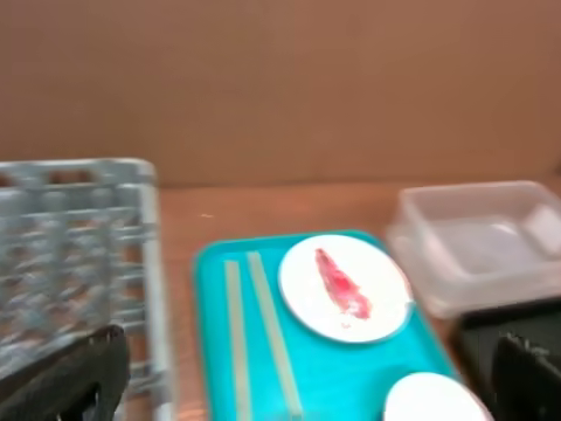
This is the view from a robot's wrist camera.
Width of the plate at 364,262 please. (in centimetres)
Looks like 19.7 centimetres.
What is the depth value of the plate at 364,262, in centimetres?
60.4 centimetres from the camera.
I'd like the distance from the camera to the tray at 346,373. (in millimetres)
Roughly 474 millimetres.
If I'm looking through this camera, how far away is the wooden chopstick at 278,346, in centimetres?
The camera is 48.0 centimetres from the wooden chopstick at 278,346.
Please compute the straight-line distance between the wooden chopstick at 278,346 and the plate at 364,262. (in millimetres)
It's about 197 millimetres.
